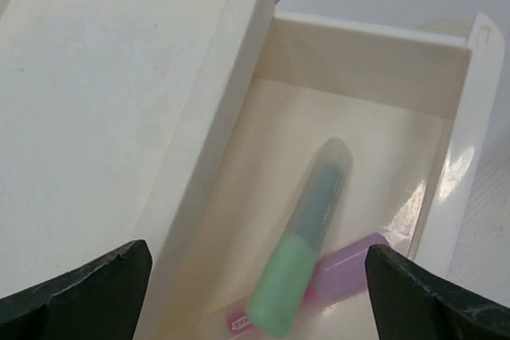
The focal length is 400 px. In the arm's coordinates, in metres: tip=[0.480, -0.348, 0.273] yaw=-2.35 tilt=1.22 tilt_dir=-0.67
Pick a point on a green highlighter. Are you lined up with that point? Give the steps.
Green highlighter: pixel (303, 255)
Going straight down, the gripper lands at: (297, 278)
Error right in the image: about 0.004 m
Error up in the image: about 0.013 m
Image right, in the arm's axes = (cos(yaw), sin(yaw)) = (cos(-2.35), sin(-2.35)) = (-0.703, -0.711)
Image up, in the arm's axes = (-sin(yaw), cos(yaw)) = (0.711, -0.703)
Move = error right * image right + error up * image up = 0.004 * (-0.703, -0.711) + 0.013 * (0.711, -0.703) = (0.006, -0.012) m
New position = tip + move = (0.480, -0.348) + (0.006, -0.012) = (0.486, -0.360) m
Length of the move = sqrt(0.006^2 + (-0.012)^2) = 0.013 m
Lined up (within 0.02 m)? 0.013 < 0.02, so yes
